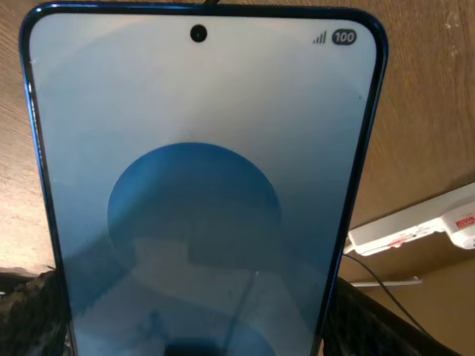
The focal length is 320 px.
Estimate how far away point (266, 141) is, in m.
0.068
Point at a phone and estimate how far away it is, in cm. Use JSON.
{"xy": [203, 103], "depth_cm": 6.5}
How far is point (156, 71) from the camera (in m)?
0.063
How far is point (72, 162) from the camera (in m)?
0.071
